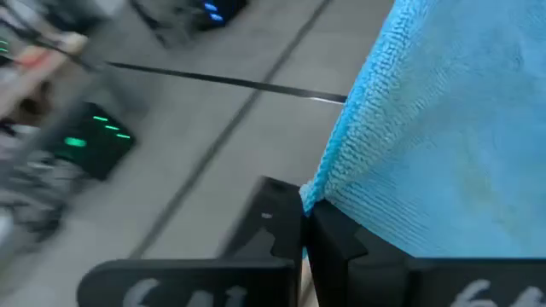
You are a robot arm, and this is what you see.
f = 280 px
Question: Could you estimate how far the surface at (x=41, y=185) is from the camera? Measure in m.
Answer: 2.39 m

Question: Could you estimate how far the surface at (x=159, y=153) is from the camera? Measure in m.
Answer: 2.29 m

Question: Could you estimate how far the surface at (x=307, y=84) is from the camera? Measure in m.
Answer: 2.04 m

Question: Could you estimate how far the surface at (x=258, y=174) is from the camera? Measure in m.
Answer: 1.74 m

Question: Could you estimate how far the surface at (x=368, y=44) is from the camera? Measure in m.
Answer: 2.03 m

Question: Could you estimate how far the surface at (x=415, y=132) is from the camera? Measure in m.
Answer: 0.13 m

Question: How far is the surface at (x=243, y=38) away from the surface at (x=307, y=84)? Measure in m.
Answer: 1.21 m

Question: Tell me how far into the scene the surface at (x=243, y=38) sits, measured from the camera. Measure in m.
Answer: 2.85 m

